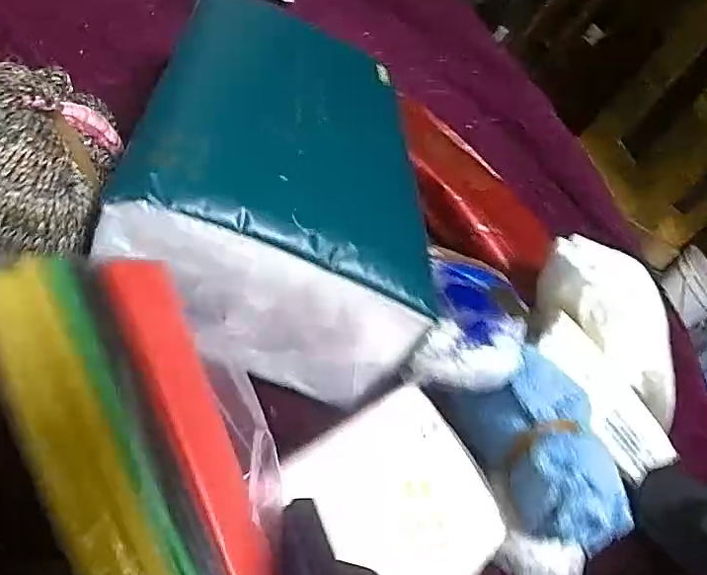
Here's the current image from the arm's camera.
[request] In terms of depth, which comes first from the camera: the spot at pixel [618, 16] or the spot at pixel [617, 283]?
[reply] Going with the spot at pixel [617, 283].
[request] Does this frame include the speckled knitted hat? Reply YES or NO.
[reply] YES.
[request] Point to the dark green pack, then give the depth in m.
[reply] [289, 169], 0.157 metres
[request] Is a blue cloth visible? Reply YES or NO.
[reply] YES.
